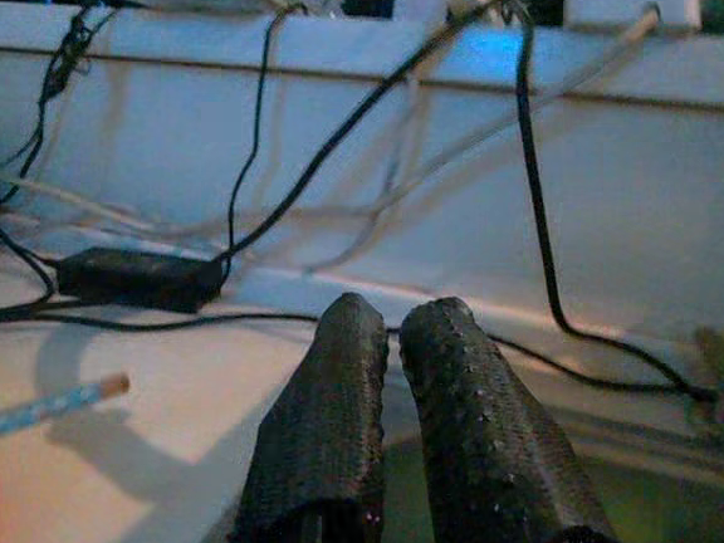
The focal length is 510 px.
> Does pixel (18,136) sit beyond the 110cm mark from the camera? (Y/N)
N
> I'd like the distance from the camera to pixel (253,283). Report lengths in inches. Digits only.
17.5
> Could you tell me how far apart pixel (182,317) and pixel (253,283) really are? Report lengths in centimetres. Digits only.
6.6
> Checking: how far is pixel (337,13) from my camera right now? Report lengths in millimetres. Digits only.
411
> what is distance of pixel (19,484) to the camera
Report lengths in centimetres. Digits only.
24.0
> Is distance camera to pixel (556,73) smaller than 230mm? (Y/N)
N
